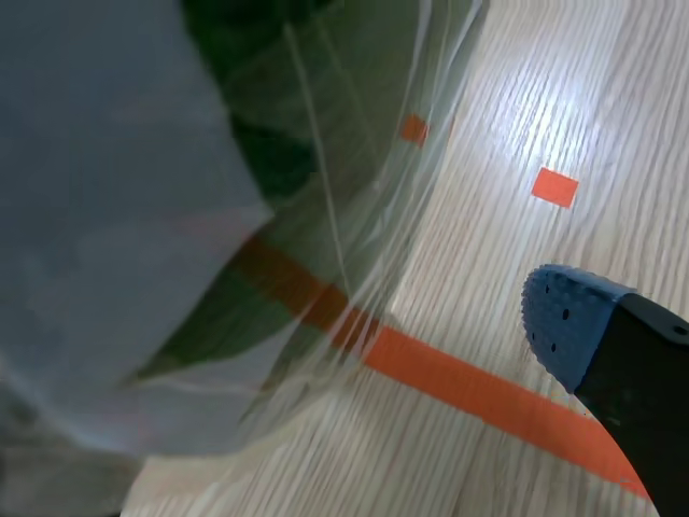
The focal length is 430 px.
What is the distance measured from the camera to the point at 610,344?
86mm

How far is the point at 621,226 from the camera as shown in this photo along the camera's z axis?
203 millimetres

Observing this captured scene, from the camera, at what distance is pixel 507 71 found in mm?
245

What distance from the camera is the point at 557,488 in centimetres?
16.2

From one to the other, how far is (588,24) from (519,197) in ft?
0.445

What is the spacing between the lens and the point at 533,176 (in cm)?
21.7

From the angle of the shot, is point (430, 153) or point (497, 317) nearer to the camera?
point (497, 317)

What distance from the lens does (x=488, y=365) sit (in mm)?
182

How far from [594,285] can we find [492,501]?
11.2 cm

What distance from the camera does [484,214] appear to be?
210 millimetres

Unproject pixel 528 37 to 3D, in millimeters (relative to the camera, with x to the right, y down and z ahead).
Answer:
(109, -140, 255)

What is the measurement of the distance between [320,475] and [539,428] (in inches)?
3.58

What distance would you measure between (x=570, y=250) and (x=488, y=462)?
104 millimetres

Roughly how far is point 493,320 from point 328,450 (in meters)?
0.091

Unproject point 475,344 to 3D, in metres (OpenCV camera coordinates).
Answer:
(0.056, 0.034, 0.186)

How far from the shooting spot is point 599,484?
0.162 meters

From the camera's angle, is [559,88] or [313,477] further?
[559,88]

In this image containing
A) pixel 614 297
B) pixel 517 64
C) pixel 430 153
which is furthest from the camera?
pixel 517 64

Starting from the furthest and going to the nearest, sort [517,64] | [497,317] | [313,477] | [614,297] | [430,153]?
[517,64] > [430,153] > [497,317] > [313,477] > [614,297]

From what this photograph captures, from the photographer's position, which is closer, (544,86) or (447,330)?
(447,330)

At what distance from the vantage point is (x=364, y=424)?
6.90 inches

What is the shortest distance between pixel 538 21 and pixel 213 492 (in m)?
0.311

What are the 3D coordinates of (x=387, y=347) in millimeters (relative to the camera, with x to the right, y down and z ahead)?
(17, 36, 187)
